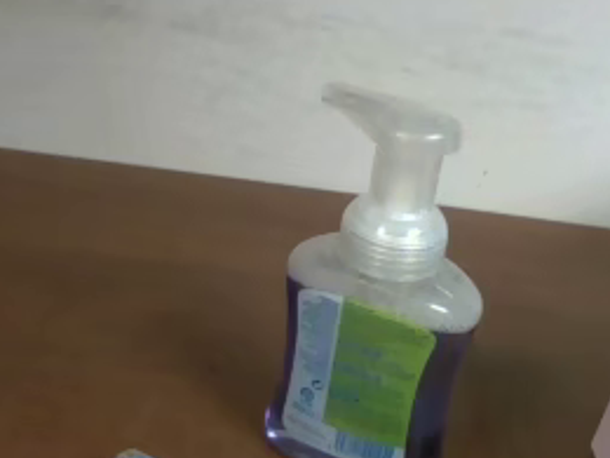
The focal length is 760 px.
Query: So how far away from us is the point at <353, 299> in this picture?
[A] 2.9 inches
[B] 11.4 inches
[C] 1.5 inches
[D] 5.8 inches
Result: B
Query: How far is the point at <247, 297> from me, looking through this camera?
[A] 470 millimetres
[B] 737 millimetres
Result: A
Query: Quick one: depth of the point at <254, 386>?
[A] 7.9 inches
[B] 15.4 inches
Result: B
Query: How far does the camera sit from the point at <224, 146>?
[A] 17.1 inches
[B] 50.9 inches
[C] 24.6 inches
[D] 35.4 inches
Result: C
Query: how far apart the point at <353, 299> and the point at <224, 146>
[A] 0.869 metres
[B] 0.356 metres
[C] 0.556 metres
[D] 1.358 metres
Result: B
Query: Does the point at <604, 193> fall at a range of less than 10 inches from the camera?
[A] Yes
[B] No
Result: B
